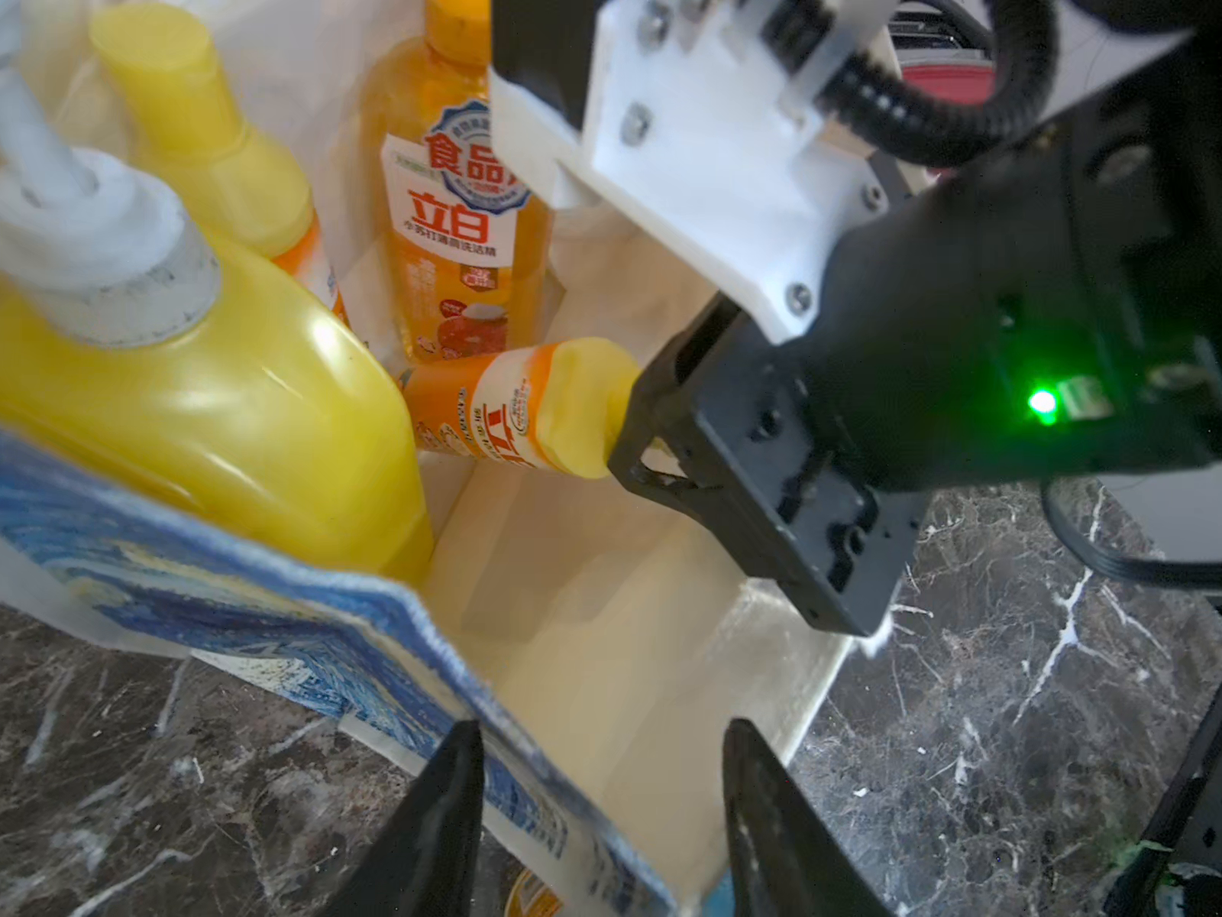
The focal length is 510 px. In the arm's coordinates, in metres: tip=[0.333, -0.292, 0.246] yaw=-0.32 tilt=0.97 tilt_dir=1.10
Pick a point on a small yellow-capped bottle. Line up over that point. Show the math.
Small yellow-capped bottle: at (207, 134)
Spot straight below the gripper: (513, 749)
Error right in the image ≈ -0.109 m
Error up in the image ≈ 0.138 m
Image right, in the arm's axes = (cos(yaw), sin(yaw)) = (cos(-0.32), sin(-0.32)) = (0.949, -0.315)
Image up, in the arm's axes = (-sin(yaw), cos(yaw)) = (0.315, 0.949)
Move = error right * image right + error up * image up = -0.109 * (0.949, -0.315) + 0.138 * (0.315, 0.949) = (-0.060, 0.165) m
Goal = tip + move = (0.333, -0.292) + (-0.060, 0.165) = (0.273, -0.127) m
Distance to move = sqrt((-0.060)^2 + 0.165^2) = 0.176 m
Lined up to begin with (within 0.02 m)? 0.176 >= 0.02, so no
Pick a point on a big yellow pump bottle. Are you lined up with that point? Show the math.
Big yellow pump bottle: at (207, 398)
Spot straight below the gripper: (513, 749)
Error right in the image ≈ -0.087 m
Error up in the image ≈ 0.064 m
Image right, in the arm's axes = (cos(yaw), sin(yaw)) = (cos(-0.32), sin(-0.32)) = (0.949, -0.315)
Image up, in the arm's axes = (-sin(yaw), cos(yaw)) = (0.315, 0.949)
Move = error right * image right + error up * image up = -0.087 * (0.949, -0.315) + 0.064 * (0.315, 0.949) = (-0.062, 0.088) m
Goal = tip + move = (0.333, -0.292) + (-0.062, 0.088) = (0.271, -0.204) m
Distance to move = sqrt((-0.062)^2 + 0.088^2) = 0.108 m
Lined up (within 0.02 m)? 0.108 >= 0.02, so no
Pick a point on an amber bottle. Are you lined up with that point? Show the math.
Amber bottle: at (457, 221)
Spot straight below the gripper: (513, 749)
Error right in the image ≈ -0.052 m
Error up in the image ≈ 0.196 m
Image right, in the arm's axes = (cos(yaw), sin(yaw)) = (cos(-0.32), sin(-0.32)) = (0.949, -0.315)
Image up, in the arm's axes = (-sin(yaw), cos(yaw)) = (0.315, 0.949)
Move = error right * image right + error up * image up = -0.052 * (0.949, -0.315) + 0.196 * (0.315, 0.949) = (0.012, 0.202) m
Goal = tip + move = (0.333, -0.292) + (0.012, 0.202) = (0.345, -0.090) m
Distance to move = sqrt(0.012^2 + 0.202^2) = 0.202 m
Lined up (within 0.02 m)? 0.202 >= 0.02, so no
